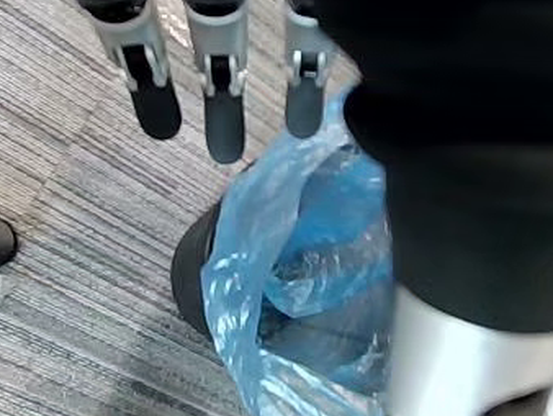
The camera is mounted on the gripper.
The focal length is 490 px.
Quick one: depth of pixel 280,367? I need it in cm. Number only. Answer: 27.6
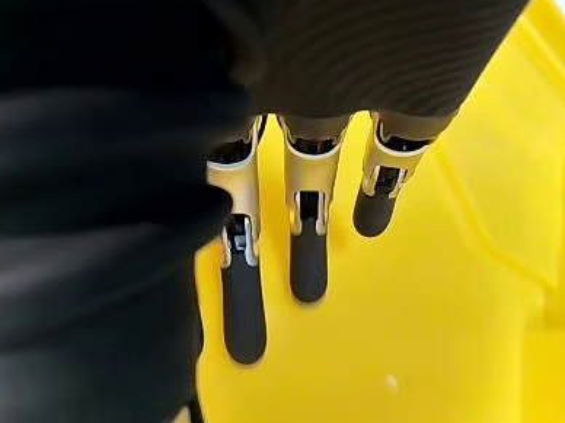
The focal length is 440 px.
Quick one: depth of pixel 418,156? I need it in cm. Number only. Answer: 12.8
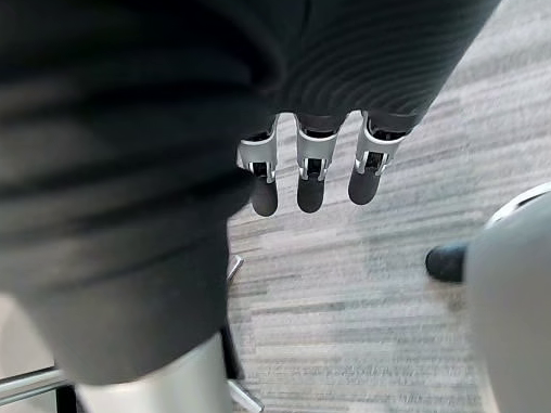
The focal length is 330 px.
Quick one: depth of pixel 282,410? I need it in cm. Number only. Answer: 63.0
